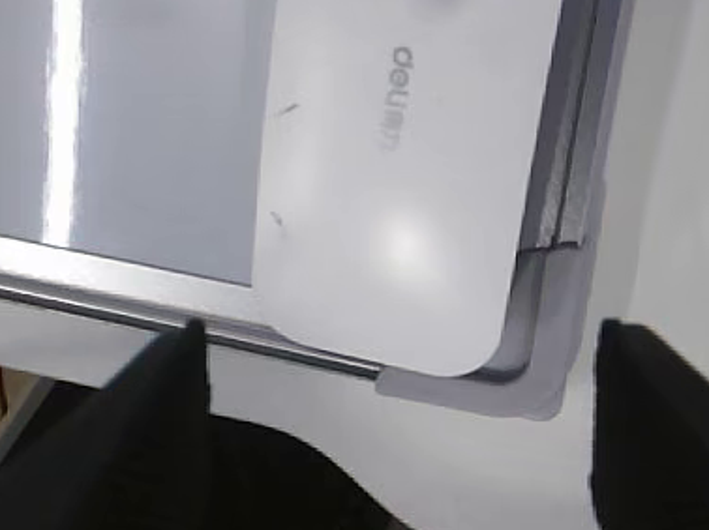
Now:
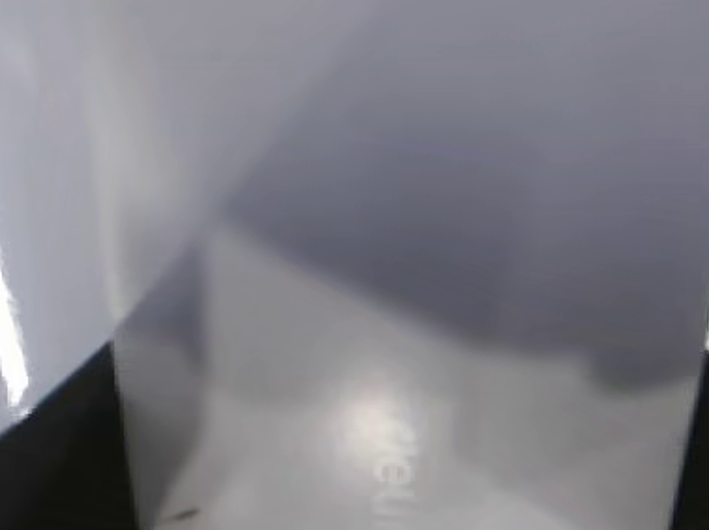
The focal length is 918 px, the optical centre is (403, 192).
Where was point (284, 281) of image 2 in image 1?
out of view
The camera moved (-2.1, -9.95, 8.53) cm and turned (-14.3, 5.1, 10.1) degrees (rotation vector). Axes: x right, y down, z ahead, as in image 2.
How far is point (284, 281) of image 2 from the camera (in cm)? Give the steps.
Match in image 1: out of view, so can't triangulate
Estimated depth: about 9.2 cm
